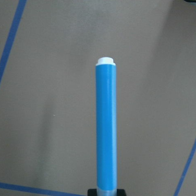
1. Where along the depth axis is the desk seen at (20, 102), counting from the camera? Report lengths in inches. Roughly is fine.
12 inches
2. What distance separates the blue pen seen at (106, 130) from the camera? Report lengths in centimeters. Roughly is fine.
13 centimeters
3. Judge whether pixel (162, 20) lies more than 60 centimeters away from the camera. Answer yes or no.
No
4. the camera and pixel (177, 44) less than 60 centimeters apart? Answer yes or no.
Yes
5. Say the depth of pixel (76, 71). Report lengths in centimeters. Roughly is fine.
31 centimeters
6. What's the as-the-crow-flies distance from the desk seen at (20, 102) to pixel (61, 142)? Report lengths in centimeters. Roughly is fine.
10 centimeters
